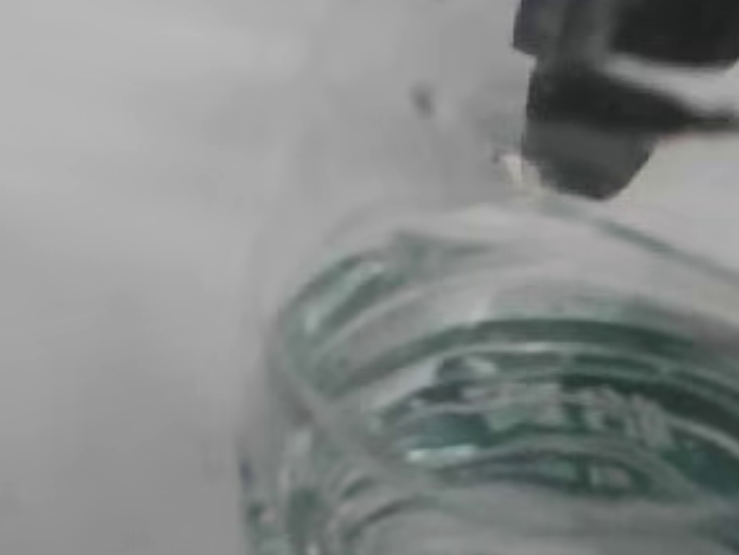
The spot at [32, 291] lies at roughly 0.249 metres from the camera.
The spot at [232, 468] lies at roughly 0.211 metres from the camera.
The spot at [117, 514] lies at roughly 0.201 metres from the camera.
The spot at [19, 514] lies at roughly 0.200 metres from the camera.
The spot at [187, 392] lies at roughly 0.226 metres from the camera.
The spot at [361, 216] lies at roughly 0.274 metres from the camera.
